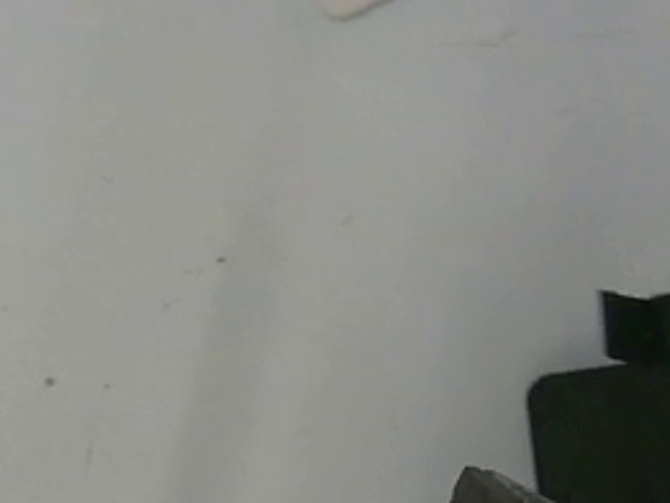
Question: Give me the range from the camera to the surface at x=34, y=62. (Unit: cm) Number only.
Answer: 44.7

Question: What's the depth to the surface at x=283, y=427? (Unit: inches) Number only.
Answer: 13.8

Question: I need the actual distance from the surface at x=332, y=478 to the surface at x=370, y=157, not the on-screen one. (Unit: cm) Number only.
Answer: 11.7

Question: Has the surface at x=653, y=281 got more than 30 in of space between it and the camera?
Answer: No

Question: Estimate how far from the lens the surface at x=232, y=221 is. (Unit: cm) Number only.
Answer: 38.6

